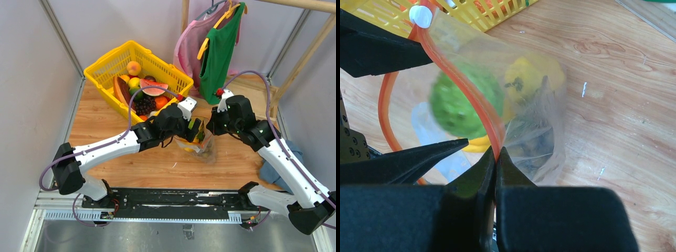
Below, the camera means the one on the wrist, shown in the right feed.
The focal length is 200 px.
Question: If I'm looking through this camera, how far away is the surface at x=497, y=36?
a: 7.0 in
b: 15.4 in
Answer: b: 15.4 in

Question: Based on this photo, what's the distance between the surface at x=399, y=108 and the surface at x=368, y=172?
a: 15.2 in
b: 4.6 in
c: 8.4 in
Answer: a: 15.2 in

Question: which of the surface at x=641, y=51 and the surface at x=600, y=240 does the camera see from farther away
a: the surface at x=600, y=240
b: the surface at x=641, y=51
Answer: b: the surface at x=641, y=51

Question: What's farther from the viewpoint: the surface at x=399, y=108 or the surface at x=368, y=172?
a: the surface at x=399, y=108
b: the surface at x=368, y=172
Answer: a: the surface at x=399, y=108

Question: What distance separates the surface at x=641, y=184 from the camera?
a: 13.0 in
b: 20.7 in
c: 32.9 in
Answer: a: 13.0 in

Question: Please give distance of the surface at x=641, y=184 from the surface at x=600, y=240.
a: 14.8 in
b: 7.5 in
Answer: a: 14.8 in

